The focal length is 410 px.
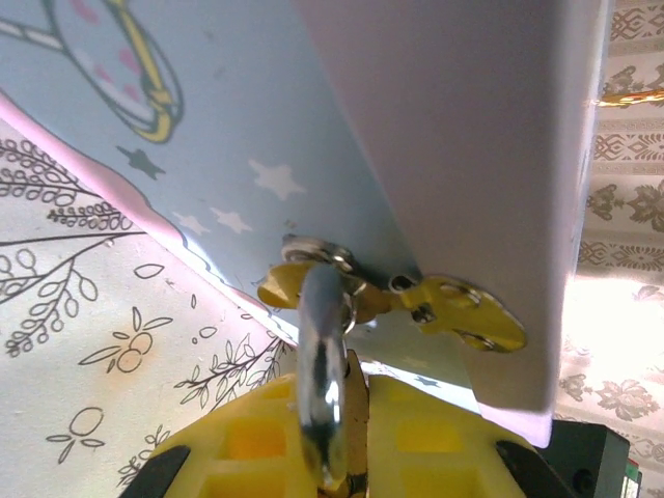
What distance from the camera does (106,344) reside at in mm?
78

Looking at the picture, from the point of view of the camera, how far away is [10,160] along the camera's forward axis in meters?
0.062

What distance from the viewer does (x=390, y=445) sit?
0.064 m

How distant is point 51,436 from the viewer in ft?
0.235

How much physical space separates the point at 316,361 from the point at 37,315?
1.94 inches

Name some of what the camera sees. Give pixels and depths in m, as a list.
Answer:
- padlock [317,327]: 0.056 m

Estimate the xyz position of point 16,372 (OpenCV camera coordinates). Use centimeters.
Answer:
(-5.3, 2.0, 6.6)

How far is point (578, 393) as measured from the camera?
0.598 meters

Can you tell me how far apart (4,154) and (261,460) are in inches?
2.38

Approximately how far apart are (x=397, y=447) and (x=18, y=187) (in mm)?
74

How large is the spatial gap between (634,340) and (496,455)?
0.624 metres

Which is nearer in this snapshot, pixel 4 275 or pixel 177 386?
pixel 4 275

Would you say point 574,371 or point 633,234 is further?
point 574,371

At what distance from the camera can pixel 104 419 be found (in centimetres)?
8.0

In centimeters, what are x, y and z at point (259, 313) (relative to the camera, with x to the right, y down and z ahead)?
(-1.9, 1.6, 10.3)

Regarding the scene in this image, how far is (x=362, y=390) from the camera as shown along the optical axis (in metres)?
0.082

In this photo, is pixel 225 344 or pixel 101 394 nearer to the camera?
pixel 101 394

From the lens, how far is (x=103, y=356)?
78 mm
